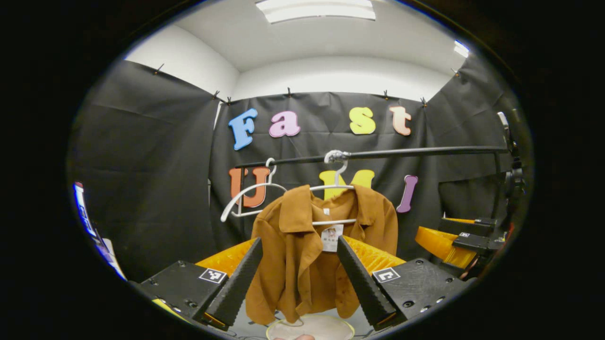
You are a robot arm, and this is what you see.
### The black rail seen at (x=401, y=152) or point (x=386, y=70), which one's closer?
the black rail seen at (x=401, y=152)

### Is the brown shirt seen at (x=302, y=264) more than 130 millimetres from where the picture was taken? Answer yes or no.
yes

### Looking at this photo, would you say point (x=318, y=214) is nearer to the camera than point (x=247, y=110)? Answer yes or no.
yes

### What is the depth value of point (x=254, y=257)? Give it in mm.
approximately 109 millimetres

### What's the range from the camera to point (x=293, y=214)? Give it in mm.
approximately 277 millimetres

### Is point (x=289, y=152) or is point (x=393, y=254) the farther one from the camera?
point (x=289, y=152)

